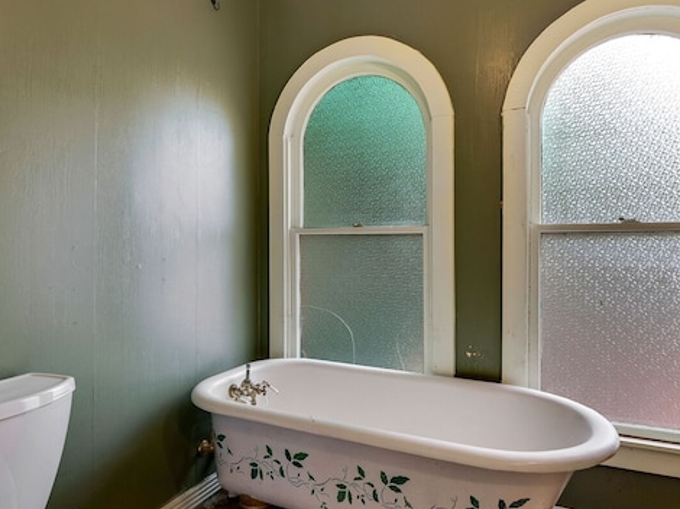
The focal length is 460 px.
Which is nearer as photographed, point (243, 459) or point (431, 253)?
point (243, 459)

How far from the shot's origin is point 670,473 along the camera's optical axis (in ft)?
5.64

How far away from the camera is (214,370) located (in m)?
2.09

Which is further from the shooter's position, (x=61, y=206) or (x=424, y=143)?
(x=424, y=143)

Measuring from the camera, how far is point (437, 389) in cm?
192

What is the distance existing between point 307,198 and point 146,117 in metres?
0.90

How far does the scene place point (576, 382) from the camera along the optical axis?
1905 millimetres

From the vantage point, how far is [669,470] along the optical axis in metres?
1.72

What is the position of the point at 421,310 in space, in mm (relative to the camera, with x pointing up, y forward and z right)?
(-249, 2116, 366)

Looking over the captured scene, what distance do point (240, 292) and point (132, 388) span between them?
2.32 ft

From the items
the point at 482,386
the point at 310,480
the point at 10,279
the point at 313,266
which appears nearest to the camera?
the point at 10,279

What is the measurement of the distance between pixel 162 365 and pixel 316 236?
0.94 metres

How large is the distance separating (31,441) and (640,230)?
6.82 ft

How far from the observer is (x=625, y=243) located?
1.82 metres

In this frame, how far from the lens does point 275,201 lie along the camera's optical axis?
2307 mm

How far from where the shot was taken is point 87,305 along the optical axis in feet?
4.92

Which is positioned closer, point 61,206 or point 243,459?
point 61,206

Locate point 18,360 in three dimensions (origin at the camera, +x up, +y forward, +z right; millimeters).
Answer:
(-305, 1309, -927)

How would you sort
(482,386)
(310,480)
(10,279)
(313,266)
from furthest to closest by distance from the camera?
(313,266)
(482,386)
(310,480)
(10,279)

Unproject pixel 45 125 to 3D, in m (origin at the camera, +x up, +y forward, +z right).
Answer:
(0.39, 1.36, -0.90)

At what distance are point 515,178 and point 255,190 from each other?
1.23m

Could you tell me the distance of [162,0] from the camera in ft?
5.76

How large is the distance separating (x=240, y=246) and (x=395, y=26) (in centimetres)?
125
